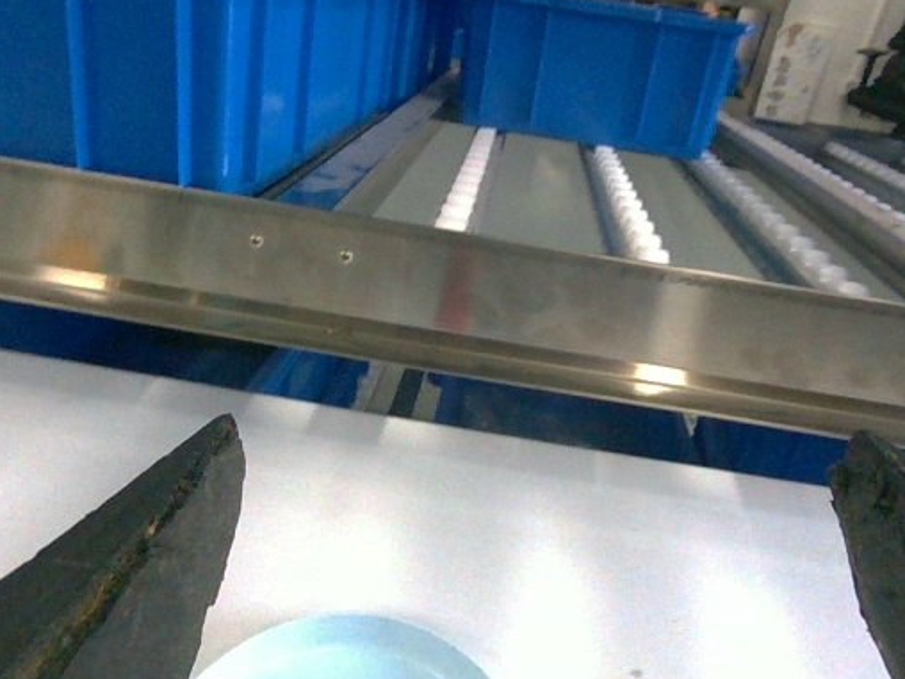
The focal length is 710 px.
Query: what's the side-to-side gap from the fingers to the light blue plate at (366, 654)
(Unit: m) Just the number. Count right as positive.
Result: -0.070
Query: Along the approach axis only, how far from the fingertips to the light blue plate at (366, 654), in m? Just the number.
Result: 0.147
